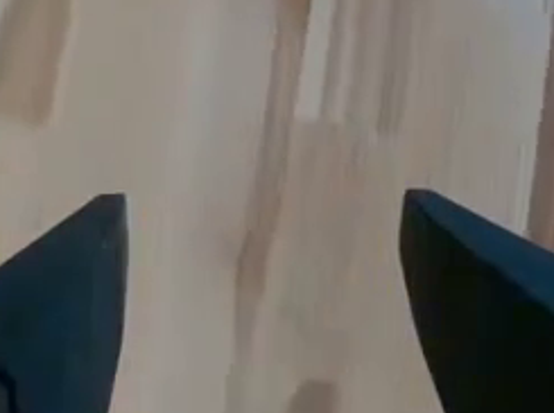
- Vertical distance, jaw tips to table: 16.2 cm.
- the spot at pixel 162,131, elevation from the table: 0.0 cm.
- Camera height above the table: 27.3 cm.
